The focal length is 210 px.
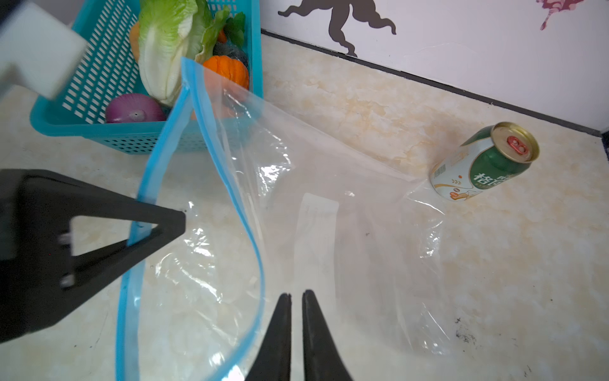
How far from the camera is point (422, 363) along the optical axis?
0.257 metres

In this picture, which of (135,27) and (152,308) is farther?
(135,27)

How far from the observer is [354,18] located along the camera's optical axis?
439mm

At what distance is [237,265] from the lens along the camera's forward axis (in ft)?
0.944

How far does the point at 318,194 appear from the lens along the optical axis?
0.336 metres

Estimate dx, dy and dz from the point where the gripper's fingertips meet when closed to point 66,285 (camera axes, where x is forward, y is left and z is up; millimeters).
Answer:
(15, 116, 0)

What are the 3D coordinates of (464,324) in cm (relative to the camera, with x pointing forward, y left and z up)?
(27.5, -21.8, -17.4)

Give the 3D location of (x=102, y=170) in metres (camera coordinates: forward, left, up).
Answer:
(0.328, 0.297, 0.014)

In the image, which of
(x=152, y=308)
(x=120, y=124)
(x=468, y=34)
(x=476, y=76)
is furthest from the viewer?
(x=476, y=76)

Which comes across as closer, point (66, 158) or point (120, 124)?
point (120, 124)

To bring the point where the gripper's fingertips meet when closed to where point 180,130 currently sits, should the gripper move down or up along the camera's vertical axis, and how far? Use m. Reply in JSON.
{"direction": "up", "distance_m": 0.077}

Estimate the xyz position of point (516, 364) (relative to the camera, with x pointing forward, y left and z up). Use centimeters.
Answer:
(26.1, -27.0, -21.0)

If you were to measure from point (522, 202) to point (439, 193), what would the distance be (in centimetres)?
14.5

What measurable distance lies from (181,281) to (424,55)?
58.2 centimetres

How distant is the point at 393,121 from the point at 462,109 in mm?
150

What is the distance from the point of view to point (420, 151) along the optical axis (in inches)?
14.79

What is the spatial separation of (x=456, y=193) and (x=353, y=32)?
0.362m

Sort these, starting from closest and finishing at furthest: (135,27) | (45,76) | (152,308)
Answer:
(45,76), (152,308), (135,27)

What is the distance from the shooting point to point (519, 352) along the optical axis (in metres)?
0.266

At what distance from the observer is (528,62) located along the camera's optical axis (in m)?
0.401

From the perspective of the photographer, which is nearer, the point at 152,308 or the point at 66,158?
the point at 152,308

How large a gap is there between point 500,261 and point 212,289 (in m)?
0.405

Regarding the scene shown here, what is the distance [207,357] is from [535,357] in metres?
0.399

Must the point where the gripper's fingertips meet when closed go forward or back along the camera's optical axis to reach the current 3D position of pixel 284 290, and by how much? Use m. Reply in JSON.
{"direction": "forward", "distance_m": 0.188}

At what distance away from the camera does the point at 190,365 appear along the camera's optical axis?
0.799 feet

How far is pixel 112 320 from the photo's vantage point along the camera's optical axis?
25.6cm

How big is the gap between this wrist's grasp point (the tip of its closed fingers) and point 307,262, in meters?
0.210
